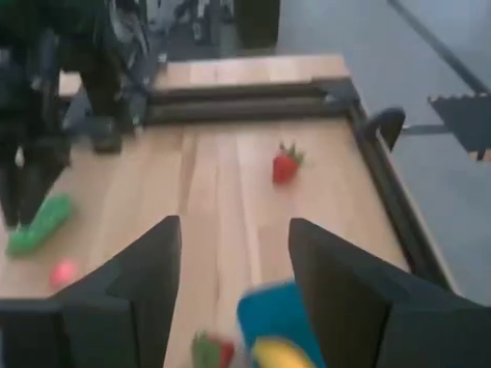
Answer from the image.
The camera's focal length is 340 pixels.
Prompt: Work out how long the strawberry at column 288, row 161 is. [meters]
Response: Looks like 0.050 meters.

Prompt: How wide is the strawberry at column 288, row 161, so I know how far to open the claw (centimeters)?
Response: Close to 3.0 centimeters.

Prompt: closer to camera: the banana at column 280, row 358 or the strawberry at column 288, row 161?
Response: The banana is closest.

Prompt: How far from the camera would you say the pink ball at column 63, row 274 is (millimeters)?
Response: I'd say 332 millimeters.

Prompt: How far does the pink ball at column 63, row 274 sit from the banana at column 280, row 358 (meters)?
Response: Approximately 0.215 meters.

